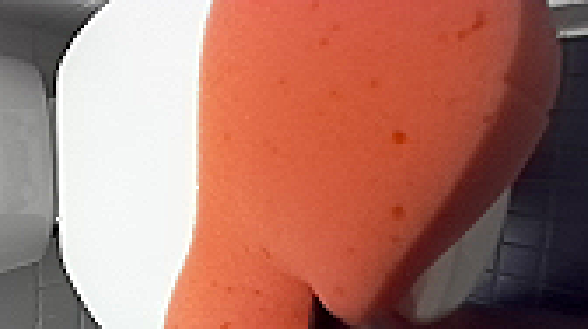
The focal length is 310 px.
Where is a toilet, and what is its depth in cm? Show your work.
Pixel: (26, 215)
Edges: (26, 64), (26, 264)
Span in the image = 264 − 64 = 200 px
Real span ≈ 32.5 cm
Distance from the camera = focal length × real span / span in the image = 310 × 32.5 / 200 = 50.4 cm
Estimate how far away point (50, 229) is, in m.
0.50
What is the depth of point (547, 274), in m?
0.49
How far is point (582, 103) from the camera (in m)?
0.47
